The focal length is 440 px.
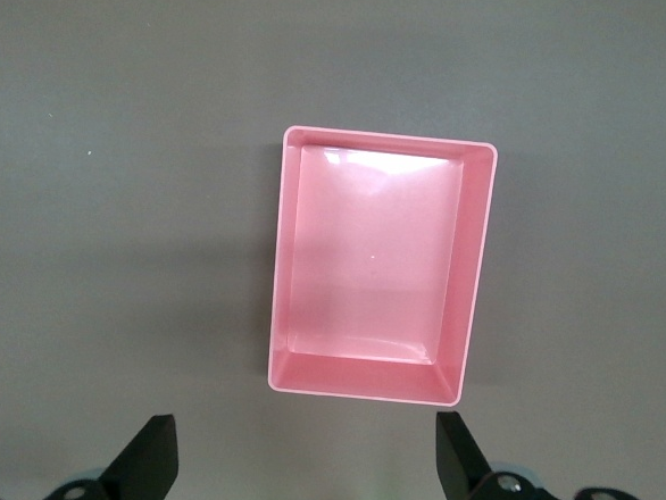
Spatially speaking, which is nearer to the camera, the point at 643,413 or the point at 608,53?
the point at 608,53

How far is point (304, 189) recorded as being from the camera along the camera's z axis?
0.603 m

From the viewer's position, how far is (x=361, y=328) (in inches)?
24.89

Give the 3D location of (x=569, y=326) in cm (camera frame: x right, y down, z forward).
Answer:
(34.0, 11.0, 62.3)

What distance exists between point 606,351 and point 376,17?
56.4cm

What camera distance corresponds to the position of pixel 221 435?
2.181ft

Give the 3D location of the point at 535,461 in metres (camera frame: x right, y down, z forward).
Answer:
(0.310, 0.325, 0.659)

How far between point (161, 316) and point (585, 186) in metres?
0.619

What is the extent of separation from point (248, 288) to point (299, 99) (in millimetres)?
267

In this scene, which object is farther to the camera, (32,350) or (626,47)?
(32,350)

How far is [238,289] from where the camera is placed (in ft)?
2.057

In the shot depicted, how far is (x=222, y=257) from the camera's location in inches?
24.41

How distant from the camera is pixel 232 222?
0.612 metres

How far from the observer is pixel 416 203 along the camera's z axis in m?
0.601

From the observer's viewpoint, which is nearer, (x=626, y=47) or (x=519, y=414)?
(x=626, y=47)

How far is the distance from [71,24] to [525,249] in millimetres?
675

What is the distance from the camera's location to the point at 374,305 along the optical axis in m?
0.625

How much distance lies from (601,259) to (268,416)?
530 mm

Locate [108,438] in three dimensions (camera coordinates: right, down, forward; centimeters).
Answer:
(-34.8, 29.1, 67.1)

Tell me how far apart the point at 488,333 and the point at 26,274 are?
67.1 cm

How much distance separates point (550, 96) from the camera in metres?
0.573
